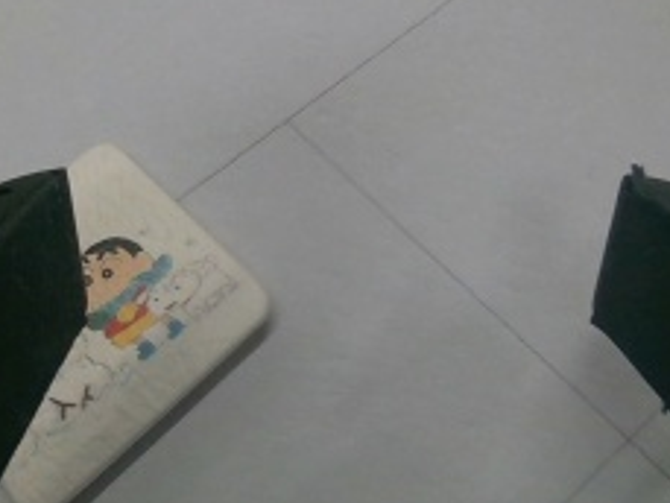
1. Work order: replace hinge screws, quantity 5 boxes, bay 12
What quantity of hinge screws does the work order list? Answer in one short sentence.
The work order lists 5 boxes of hinge screws.
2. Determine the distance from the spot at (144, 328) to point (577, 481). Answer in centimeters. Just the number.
8.1
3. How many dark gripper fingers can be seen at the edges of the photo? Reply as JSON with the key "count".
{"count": 2}
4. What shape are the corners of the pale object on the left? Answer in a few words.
Smooth and rounded
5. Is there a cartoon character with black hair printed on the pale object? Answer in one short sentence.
Yes, a cartoon character with black hair is printed on it.
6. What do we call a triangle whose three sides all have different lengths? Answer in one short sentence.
It is called a scalene triangle.
